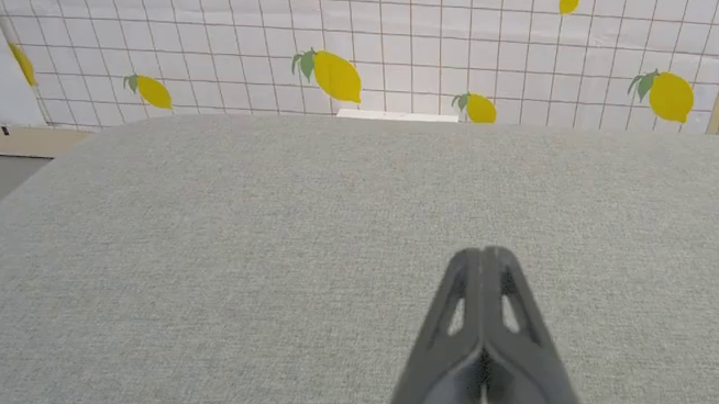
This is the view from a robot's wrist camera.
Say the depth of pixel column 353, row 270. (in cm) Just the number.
27.8
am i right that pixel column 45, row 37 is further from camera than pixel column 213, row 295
Yes
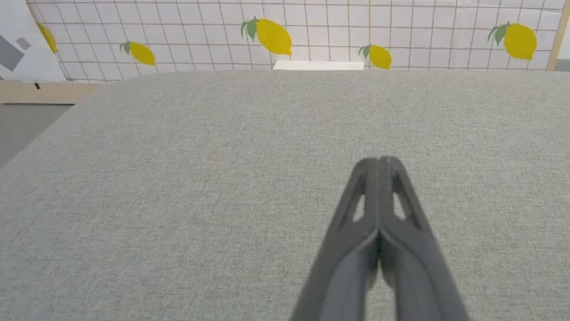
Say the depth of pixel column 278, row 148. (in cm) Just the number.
31.7
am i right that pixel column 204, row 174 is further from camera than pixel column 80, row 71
No
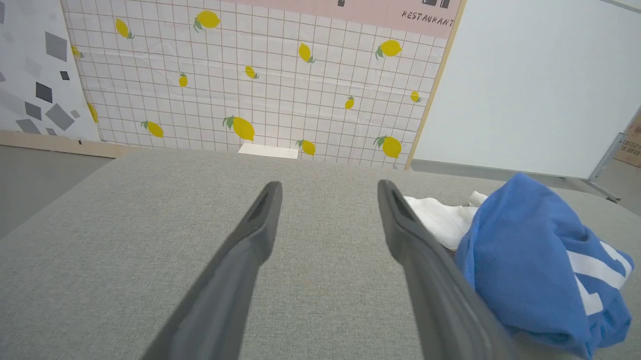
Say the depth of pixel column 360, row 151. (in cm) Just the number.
90.9
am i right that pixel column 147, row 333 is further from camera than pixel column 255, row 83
No
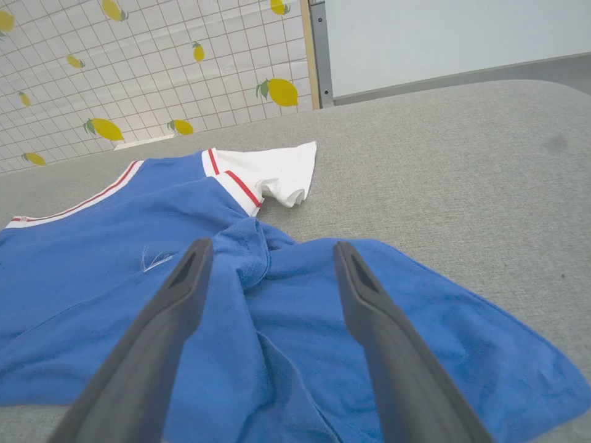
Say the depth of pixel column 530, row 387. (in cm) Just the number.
15.3
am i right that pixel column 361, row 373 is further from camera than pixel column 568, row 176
No
